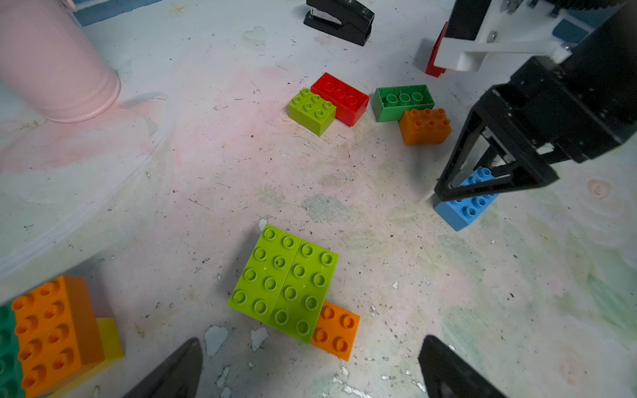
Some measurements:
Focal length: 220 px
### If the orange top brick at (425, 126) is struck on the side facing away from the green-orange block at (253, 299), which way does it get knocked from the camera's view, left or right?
left

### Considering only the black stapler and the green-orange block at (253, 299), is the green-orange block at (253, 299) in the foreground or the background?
the foreground

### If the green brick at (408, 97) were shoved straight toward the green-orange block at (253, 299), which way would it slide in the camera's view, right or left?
left

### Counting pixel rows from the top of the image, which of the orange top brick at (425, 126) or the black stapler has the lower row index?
the black stapler

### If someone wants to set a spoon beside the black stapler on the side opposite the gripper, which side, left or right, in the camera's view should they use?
right

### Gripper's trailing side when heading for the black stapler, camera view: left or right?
left

